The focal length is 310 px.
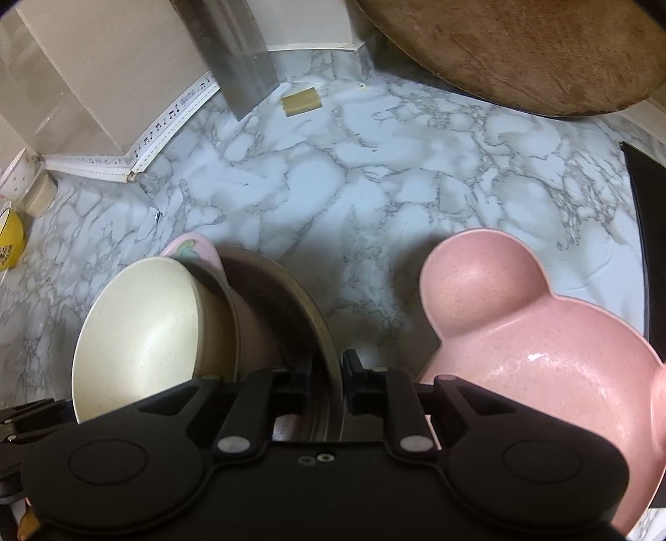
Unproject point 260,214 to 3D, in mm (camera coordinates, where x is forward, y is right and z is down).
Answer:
(261, -58, -59)

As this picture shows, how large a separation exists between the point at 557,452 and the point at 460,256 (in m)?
0.123

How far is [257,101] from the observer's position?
1.117ft

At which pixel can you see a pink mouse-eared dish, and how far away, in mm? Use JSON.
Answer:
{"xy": [520, 333], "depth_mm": 142}

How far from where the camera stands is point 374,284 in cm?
21.4

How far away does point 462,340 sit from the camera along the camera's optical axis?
14.6cm

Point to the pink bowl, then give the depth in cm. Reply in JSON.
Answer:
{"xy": [196, 250], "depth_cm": 15.0}

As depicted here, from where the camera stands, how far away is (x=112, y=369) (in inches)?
5.44

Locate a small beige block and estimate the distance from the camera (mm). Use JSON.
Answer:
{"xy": [302, 100], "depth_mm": 309}

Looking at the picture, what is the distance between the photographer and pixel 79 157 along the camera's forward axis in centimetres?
29.8

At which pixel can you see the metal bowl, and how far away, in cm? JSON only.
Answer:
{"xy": [308, 308], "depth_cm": 14.5}

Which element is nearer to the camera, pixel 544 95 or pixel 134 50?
pixel 134 50

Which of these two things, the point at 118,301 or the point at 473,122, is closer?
the point at 118,301

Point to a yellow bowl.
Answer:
[11, 237]

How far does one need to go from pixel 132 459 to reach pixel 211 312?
7.4 centimetres

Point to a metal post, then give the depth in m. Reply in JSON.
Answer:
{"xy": [237, 50], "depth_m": 0.277}

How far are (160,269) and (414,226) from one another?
0.178 meters

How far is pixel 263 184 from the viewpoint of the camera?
0.276 m

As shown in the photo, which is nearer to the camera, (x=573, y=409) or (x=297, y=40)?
(x=573, y=409)

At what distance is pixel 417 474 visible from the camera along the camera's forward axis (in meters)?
0.049

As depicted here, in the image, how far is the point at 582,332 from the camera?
125 millimetres

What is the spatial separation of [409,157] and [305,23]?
0.217m

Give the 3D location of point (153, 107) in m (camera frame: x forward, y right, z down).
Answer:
(0.243, -0.178, -0.180)
